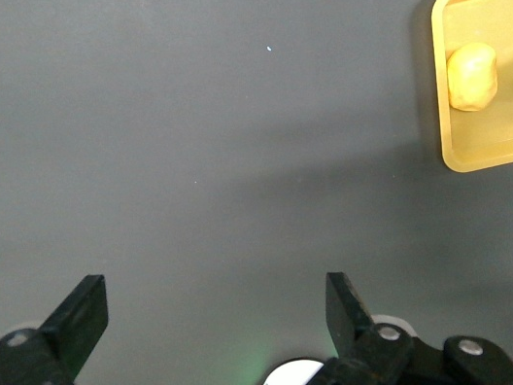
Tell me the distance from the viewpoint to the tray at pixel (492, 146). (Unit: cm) That's 56.5 cm.
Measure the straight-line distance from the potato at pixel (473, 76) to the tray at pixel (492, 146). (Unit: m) It comes to 0.137 m.
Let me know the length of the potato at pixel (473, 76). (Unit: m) Probably 0.092 m.
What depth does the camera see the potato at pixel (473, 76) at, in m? Looks like 0.493 m.
